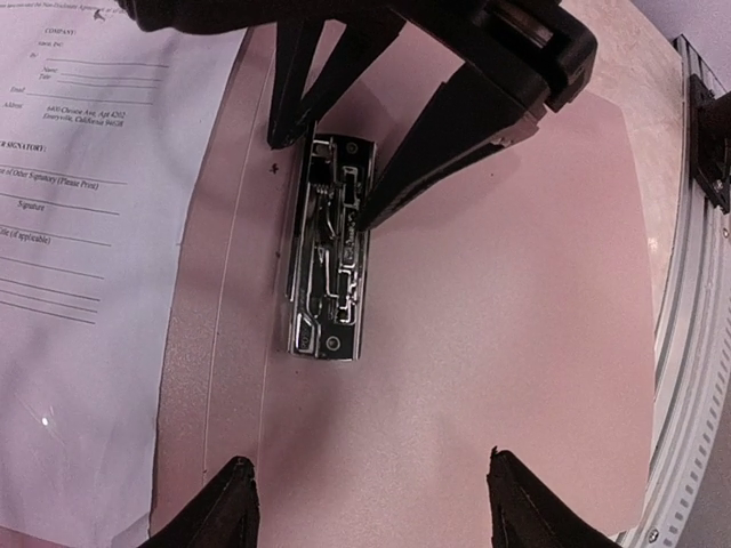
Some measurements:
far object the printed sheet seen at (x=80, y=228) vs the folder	the folder
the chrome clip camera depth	6 in
